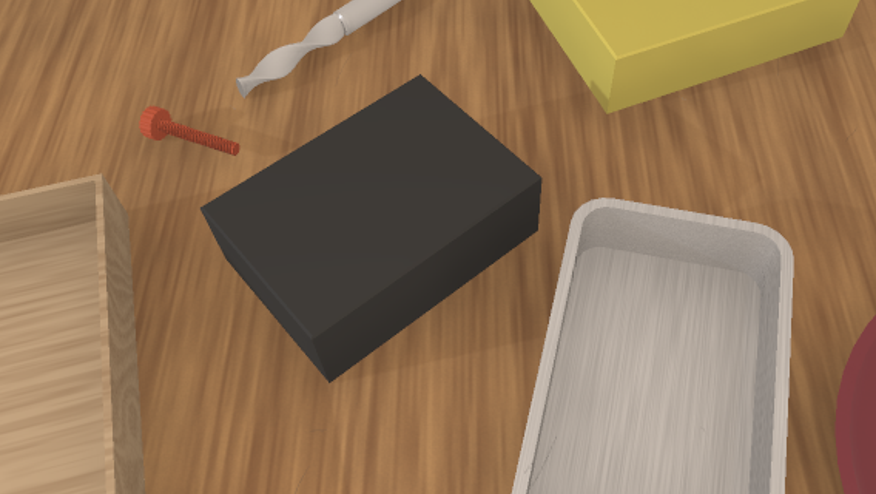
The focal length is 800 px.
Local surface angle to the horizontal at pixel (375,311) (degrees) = 90
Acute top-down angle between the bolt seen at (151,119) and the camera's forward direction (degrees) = 61
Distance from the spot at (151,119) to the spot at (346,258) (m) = 0.111
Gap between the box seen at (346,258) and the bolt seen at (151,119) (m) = 0.034
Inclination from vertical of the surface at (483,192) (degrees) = 90
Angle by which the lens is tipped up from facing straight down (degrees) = 35
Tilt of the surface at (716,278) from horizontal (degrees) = 0
